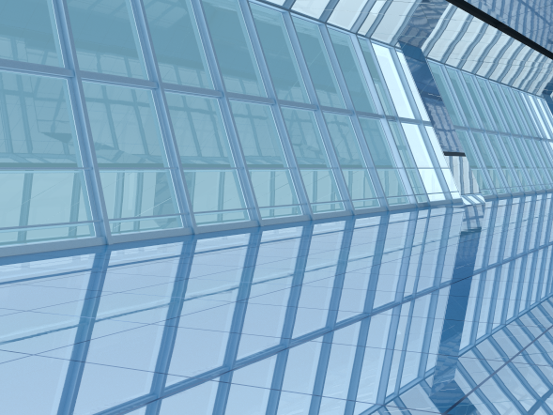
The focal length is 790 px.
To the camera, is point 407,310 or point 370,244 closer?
point 407,310

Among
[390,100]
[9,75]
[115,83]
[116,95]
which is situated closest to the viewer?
[115,83]

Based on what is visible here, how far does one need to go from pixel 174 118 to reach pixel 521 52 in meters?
24.5

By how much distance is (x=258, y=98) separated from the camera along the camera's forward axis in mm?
15813

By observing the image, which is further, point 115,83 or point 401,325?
point 115,83

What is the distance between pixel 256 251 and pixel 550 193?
24970 mm

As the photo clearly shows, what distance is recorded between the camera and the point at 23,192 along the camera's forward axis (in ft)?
158

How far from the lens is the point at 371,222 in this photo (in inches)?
603

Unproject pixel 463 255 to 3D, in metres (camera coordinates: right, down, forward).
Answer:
(1.91, 0.42, 9.12)

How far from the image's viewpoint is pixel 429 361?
4212 millimetres

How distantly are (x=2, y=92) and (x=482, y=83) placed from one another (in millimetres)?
31482

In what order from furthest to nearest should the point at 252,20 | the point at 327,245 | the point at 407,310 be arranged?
the point at 252,20 → the point at 327,245 → the point at 407,310

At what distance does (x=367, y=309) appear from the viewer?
224 inches

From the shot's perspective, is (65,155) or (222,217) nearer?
(222,217)

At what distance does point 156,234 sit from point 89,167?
147 cm

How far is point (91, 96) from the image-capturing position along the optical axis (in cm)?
4566

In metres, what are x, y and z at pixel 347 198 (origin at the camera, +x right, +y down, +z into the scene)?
(1.49, -0.23, 17.97)

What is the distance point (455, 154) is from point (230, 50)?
21173 mm

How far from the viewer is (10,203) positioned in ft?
159

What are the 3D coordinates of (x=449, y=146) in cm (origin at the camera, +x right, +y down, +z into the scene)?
(455, -163, 2226)

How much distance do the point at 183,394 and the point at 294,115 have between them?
35974 mm

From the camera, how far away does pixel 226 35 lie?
4186 centimetres

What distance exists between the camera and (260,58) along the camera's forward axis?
16.5 m
